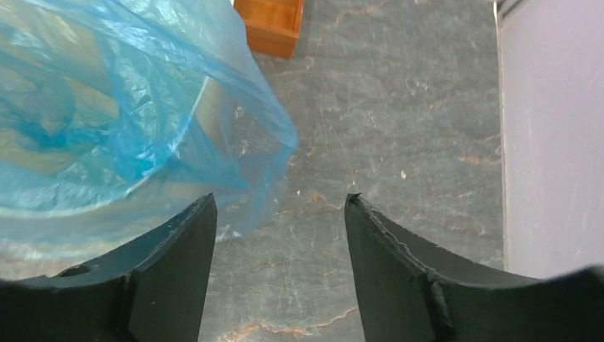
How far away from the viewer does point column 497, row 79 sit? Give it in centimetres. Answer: About 57.9 centimetres.
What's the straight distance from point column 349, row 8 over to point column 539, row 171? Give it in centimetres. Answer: About 35.3 centimetres.
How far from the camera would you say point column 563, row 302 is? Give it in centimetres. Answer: About 3.9 centimetres.
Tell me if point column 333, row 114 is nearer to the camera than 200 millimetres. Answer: No.
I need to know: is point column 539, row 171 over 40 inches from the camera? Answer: No.
